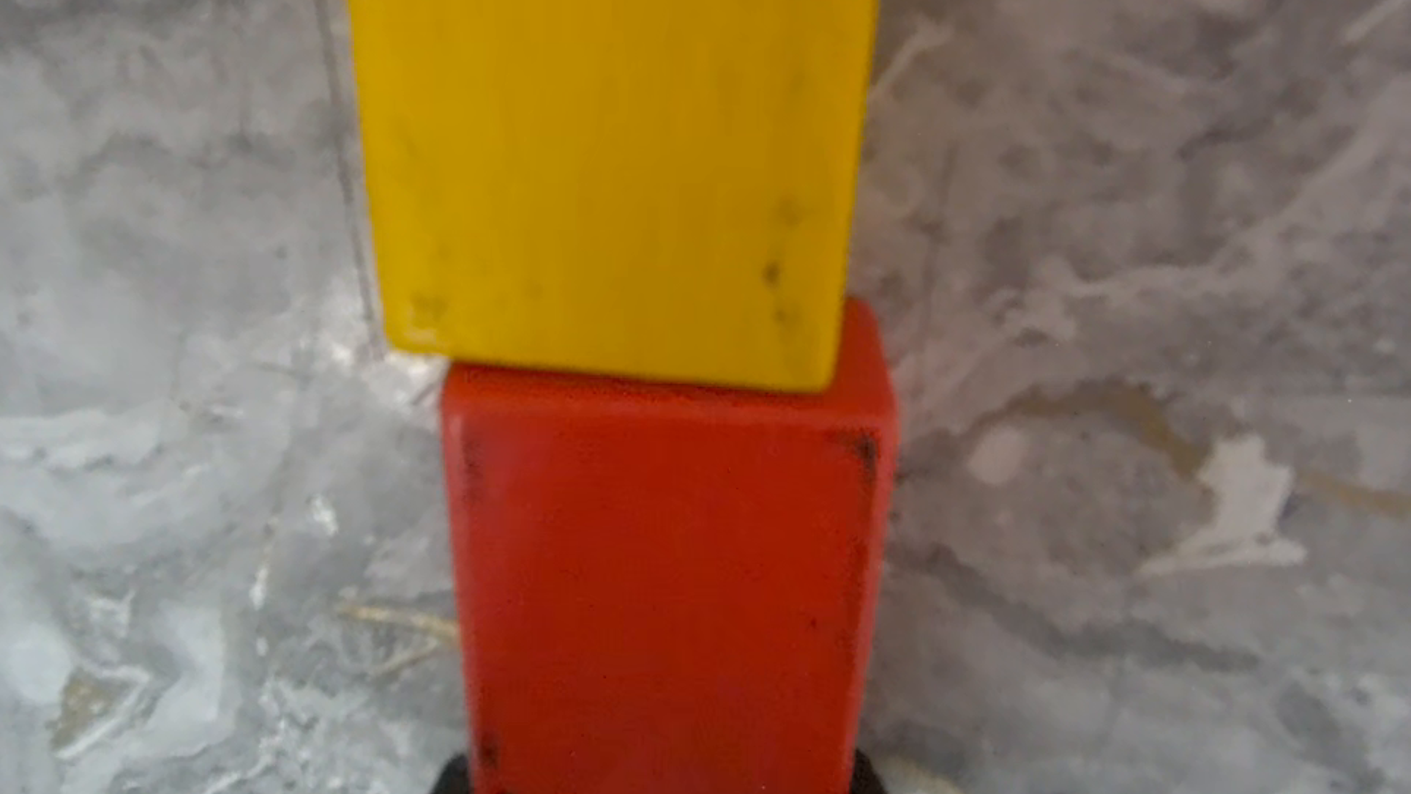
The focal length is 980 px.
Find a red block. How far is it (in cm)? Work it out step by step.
Position in the image: (663, 517)
Edges: (467, 688), (867, 652)
Size in the image = √((867 - 467)² + (688 - 652)²) = 402 px
Actual size ≈ 3.0 cm
Distance from the camera = focal length × actual size / size in the image = 980 × 3.0 / 402 = 7.3 cm
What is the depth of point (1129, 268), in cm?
7.1
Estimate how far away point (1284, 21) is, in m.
0.063
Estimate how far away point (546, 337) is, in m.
0.061
